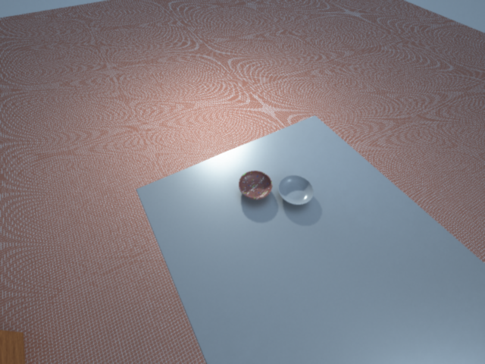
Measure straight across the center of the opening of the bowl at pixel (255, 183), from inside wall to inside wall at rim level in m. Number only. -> 0.12
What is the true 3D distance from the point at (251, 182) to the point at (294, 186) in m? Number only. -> 0.17
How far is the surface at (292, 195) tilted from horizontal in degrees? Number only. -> 1
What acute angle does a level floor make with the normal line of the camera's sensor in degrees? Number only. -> 54
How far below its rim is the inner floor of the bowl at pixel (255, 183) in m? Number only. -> 0.03
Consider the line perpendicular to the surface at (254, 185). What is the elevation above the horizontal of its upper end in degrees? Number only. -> 90
